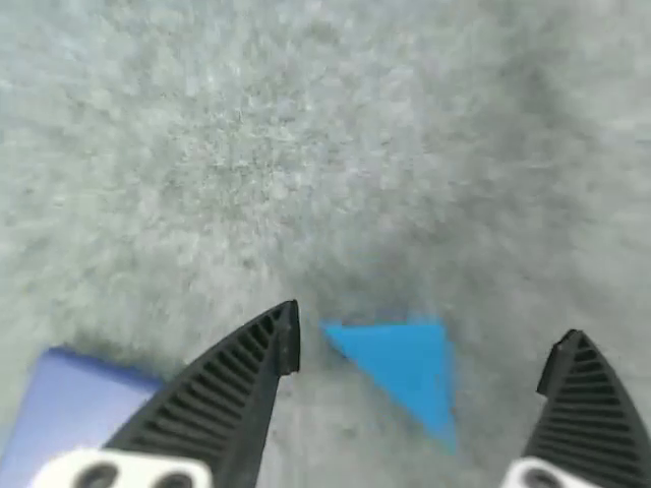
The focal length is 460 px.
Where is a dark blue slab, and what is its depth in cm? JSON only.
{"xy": [62, 413], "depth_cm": 12.7}
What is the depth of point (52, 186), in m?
0.140
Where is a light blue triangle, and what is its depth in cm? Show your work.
Pixel: (402, 368)
Edges: (384, 390), (442, 326)
Size in pixels = √((442 − 384)² + (390 − 326)²) = 86 px
Physical size ≈ 2.5 cm
Distance from the camera = focal length × physical size ÷ size in pixels = 460 × 2.5 ÷ 86 = 13.4 cm
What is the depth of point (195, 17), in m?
0.146
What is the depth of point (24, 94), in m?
0.142
